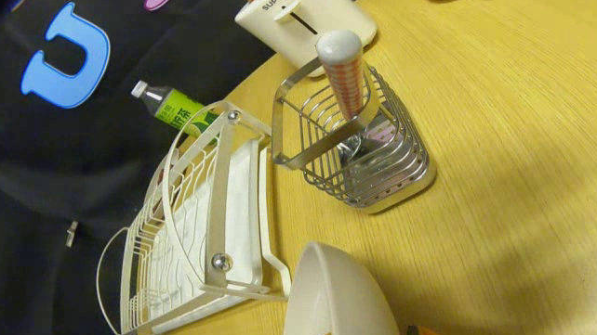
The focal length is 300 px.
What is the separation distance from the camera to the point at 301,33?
1.078ft

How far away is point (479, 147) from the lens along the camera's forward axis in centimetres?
18.1

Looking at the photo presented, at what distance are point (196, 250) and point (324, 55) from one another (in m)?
0.392

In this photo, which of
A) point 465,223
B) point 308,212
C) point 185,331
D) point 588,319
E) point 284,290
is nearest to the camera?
point 588,319

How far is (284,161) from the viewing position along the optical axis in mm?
166

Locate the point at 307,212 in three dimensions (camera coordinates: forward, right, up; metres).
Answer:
(0.277, 0.007, -0.047)

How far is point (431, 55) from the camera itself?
272mm

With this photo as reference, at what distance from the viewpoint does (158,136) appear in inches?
32.31

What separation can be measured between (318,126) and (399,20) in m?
0.240

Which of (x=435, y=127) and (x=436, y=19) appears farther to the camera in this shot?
(x=436, y=19)

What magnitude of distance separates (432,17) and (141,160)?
878 mm

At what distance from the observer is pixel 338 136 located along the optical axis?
13.9cm

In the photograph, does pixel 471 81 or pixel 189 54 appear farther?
pixel 189 54

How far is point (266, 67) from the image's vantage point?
600 millimetres

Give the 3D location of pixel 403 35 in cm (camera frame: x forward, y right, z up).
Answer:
(32.6, 11.3, 19.0)

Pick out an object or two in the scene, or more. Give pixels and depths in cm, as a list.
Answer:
- cream toaster (302, 14): 30.7 cm
- dish rack (191, 237): 43.9 cm
- green bottle (174, 107): 46.2 cm

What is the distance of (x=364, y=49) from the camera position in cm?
36.6

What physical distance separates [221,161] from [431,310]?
0.233 m
